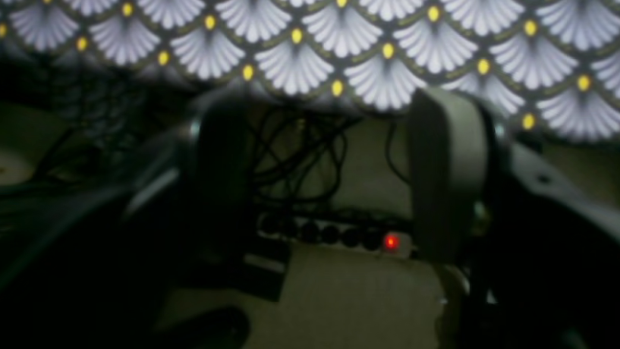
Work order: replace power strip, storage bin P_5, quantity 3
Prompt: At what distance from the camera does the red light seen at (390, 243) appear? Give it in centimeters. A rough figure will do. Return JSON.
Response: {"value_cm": 87}

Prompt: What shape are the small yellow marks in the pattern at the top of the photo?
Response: Oval

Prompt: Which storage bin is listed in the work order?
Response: The storage bin listed is P_5.

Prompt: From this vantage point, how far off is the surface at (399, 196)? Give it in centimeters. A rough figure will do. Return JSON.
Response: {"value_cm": 92}

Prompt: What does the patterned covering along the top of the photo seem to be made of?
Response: Printed fabric

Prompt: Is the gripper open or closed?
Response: The gripper is open.

